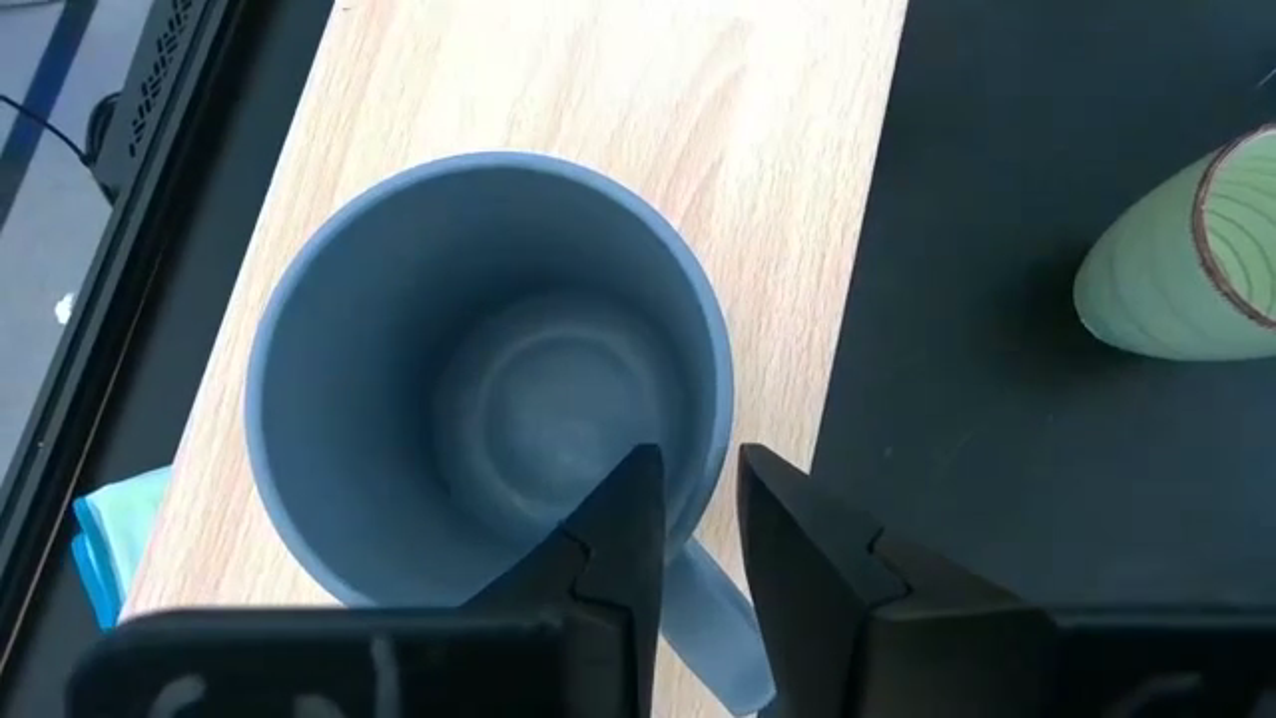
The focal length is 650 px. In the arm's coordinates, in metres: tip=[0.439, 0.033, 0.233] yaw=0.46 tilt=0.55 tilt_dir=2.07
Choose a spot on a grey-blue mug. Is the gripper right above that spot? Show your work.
Grey-blue mug: pixel (479, 399)
Where the gripper would land: (702, 477)
Offset right in the picture: about -0.056 m
Offset up in the picture: about 0.023 m
Picture right, in the arm's axes = (cos(yaw), sin(yaw)) = (cos(0.46), sin(0.46)) = (0.896, 0.444)
Picture up, in the arm's axes = (-sin(yaw), cos(yaw)) = (-0.444, 0.896)
Move = offset right * picture right + offset up * picture up = -0.056 * (0.896, 0.444) + 0.023 * (-0.444, 0.896) = (-0.060, -0.004) m
Target = tip + move = (0.439, 0.033) + (-0.060, -0.004) = (0.379, 0.029) m
Length of the move = sqrt((-0.060)^2 + (-0.004)^2) = 0.060 m
Lined up (within 0.02 m)? 0.060 >= 0.02, so no
